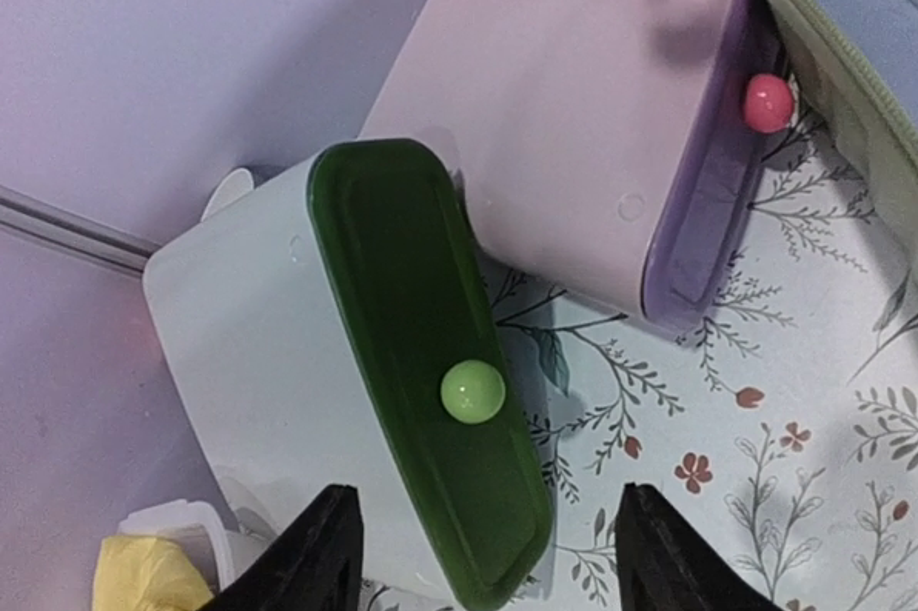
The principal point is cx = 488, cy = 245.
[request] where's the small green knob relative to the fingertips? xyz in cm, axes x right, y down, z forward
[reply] (-0.6, 0.0, 8.9)
